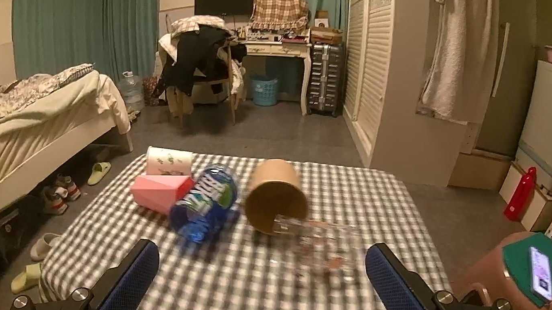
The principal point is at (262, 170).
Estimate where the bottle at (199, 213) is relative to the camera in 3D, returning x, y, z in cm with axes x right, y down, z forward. [-7.7, 5.2, 29.1]
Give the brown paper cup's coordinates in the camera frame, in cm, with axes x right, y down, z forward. [1.8, 3.3, 36.3]
